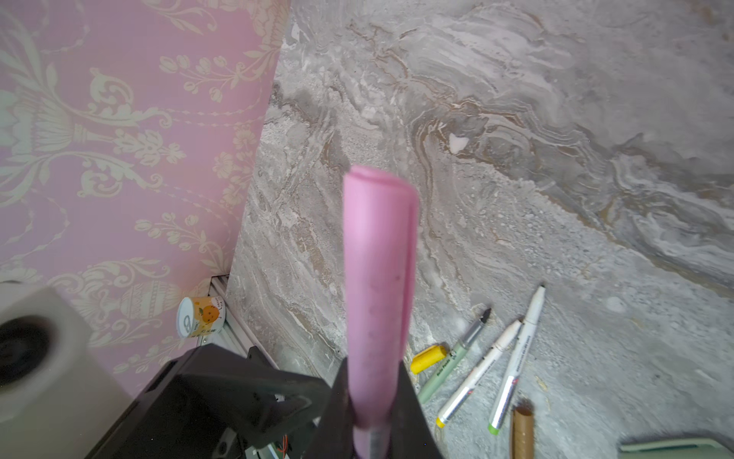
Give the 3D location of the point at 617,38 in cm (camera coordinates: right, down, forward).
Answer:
(18.7, -13.1, 19.4)

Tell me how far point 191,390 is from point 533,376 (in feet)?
0.82

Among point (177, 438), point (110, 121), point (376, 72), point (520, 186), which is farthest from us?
point (110, 121)

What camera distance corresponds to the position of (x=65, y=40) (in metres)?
0.34

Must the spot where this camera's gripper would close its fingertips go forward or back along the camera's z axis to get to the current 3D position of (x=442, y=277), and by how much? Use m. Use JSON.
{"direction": "forward", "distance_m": 0.173}

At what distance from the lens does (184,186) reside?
0.49 meters

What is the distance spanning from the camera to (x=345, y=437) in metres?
0.06

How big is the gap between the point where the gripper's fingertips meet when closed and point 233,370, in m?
0.08

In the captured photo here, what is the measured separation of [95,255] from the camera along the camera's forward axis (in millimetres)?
433

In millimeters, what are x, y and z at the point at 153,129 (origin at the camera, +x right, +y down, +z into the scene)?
(-362, -147, 430)

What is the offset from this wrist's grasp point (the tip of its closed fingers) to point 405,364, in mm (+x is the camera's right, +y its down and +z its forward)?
(41, 96, 192)

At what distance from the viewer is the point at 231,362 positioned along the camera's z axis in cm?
13.6

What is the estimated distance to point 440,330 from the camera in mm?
266

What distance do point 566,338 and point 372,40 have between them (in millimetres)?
369

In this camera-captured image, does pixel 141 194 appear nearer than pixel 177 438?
No

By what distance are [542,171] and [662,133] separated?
0.07m

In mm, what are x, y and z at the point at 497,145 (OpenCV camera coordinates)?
(120, -68, 241)

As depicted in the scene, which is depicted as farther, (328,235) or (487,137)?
(328,235)

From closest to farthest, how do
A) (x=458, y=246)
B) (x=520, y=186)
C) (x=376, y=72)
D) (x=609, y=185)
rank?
(x=609, y=185), (x=520, y=186), (x=458, y=246), (x=376, y=72)

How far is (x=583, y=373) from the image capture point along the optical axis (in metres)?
0.20

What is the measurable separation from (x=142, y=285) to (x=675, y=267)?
0.73 m

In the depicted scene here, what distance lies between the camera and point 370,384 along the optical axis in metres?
0.07

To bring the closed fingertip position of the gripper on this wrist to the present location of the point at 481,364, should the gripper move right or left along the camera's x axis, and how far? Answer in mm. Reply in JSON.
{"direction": "right", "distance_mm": 102}

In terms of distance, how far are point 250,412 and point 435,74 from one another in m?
0.32

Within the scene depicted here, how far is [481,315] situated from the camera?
24.2cm

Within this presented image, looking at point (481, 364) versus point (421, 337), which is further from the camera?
point (421, 337)

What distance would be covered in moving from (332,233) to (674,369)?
33.1 centimetres
